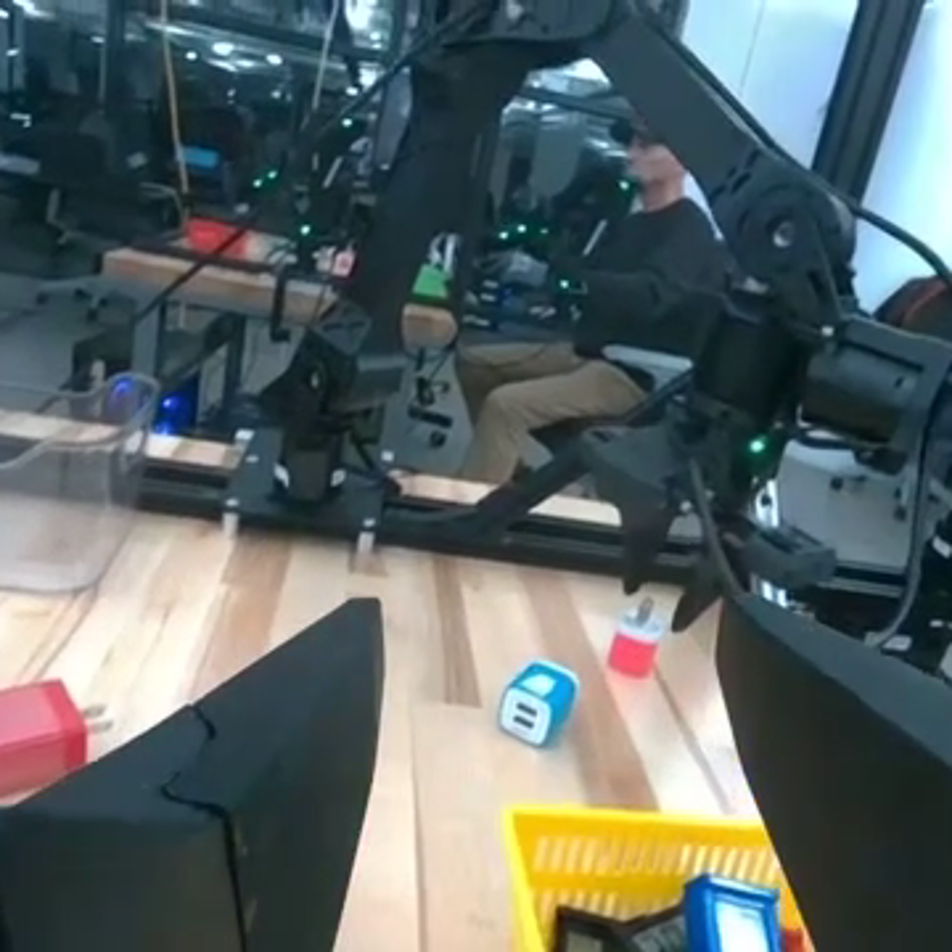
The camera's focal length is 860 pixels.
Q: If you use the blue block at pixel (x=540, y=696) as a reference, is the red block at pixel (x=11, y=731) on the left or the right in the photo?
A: left
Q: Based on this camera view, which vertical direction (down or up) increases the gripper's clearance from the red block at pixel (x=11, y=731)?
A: up
